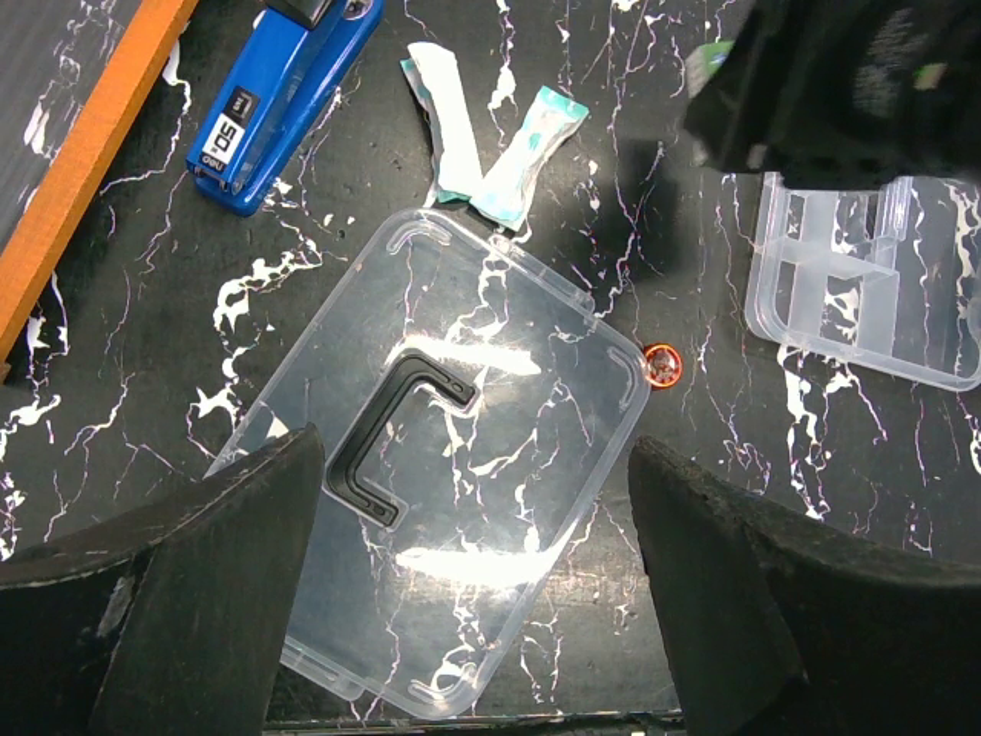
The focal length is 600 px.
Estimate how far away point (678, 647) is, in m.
0.112
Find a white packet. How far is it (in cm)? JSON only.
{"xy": [506, 192], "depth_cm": 32.9}
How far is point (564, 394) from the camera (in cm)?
33.2
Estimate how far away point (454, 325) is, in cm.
32.5
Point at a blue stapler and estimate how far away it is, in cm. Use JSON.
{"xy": [304, 45], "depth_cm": 27.8}
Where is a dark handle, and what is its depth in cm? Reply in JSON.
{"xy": [414, 368], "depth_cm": 29.6}
